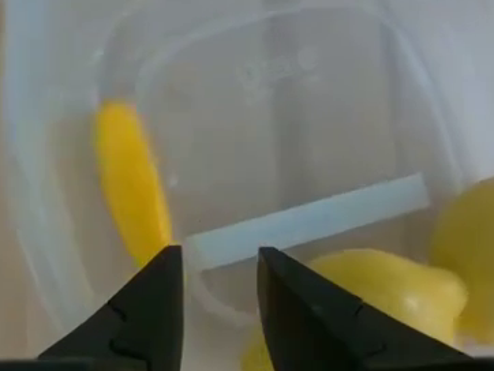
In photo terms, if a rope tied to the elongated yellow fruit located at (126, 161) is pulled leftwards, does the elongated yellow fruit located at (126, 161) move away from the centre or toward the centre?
Away from the centre.
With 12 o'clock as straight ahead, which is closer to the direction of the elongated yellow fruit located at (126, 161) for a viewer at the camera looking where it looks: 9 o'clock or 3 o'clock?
9 o'clock.
